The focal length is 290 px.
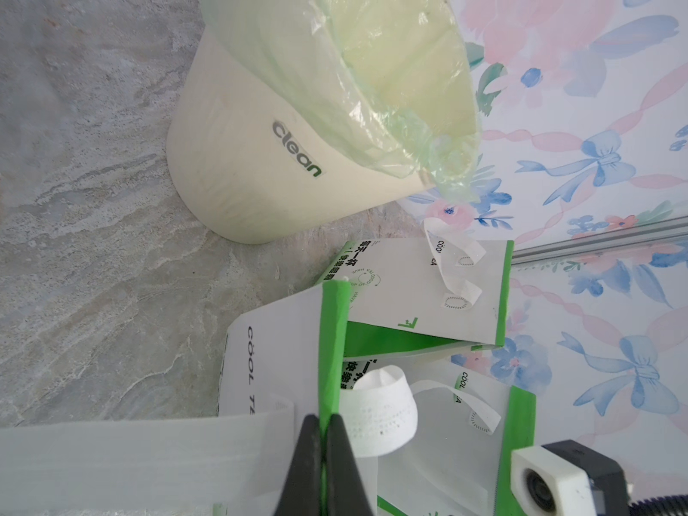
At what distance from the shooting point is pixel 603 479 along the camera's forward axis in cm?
15.7

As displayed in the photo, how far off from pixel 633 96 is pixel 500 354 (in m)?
0.57

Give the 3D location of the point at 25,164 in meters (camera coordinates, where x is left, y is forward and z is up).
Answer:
(0.321, 0.269, 0.088)

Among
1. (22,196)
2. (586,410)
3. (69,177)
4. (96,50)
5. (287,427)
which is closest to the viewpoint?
(287,427)

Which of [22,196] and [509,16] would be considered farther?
[509,16]

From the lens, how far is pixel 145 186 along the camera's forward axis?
1.127 feet

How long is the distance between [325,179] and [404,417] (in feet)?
0.57

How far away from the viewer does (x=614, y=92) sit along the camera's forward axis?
0.49 meters

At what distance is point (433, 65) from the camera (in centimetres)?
35.7

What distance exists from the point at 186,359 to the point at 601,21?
0.69 meters

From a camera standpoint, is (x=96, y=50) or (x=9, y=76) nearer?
(x=9, y=76)

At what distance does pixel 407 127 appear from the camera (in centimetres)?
19.1

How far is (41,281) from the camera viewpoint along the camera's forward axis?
261 mm

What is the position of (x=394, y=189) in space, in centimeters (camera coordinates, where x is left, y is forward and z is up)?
(-3.9, 23.2, 5.0)

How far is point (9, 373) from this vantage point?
0.23 metres

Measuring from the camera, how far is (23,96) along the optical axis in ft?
0.91

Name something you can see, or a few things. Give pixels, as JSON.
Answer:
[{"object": "takeout bag", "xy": [265, 357]}]

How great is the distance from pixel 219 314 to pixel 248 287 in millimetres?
55
